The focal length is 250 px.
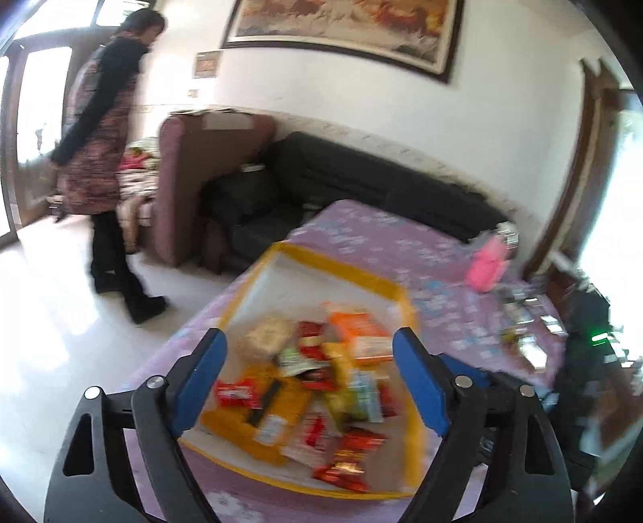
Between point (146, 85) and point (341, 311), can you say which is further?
point (146, 85)

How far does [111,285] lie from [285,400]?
1333 mm

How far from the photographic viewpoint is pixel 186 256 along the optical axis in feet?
4.670

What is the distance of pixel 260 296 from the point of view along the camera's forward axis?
330 millimetres

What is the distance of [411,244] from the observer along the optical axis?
0.650 metres

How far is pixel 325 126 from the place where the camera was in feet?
5.441

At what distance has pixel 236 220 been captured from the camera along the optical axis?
1.270 metres

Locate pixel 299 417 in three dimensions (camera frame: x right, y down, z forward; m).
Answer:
(-0.010, 0.143, 0.198)

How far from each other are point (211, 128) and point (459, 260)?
50.16 inches

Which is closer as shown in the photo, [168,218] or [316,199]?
[168,218]

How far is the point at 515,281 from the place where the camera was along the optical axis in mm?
620

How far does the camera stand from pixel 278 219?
4.638ft

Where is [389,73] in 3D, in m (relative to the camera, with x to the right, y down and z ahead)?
(0.570, -1.356, 1.319)

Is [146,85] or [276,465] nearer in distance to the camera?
[276,465]

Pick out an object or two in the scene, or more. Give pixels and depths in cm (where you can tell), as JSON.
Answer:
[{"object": "pale biscuit pack", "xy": [265, 336], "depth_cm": 25.8}, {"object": "person", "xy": [104, 161]}, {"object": "maroon chair", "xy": [192, 169], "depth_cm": 113.5}, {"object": "black sofa", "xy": [362, 176], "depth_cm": 153.6}, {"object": "orange pack", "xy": [363, 336], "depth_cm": 26.7}]

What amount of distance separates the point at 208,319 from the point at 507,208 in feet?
6.887

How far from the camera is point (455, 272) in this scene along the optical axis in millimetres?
580

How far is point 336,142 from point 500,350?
1.714m
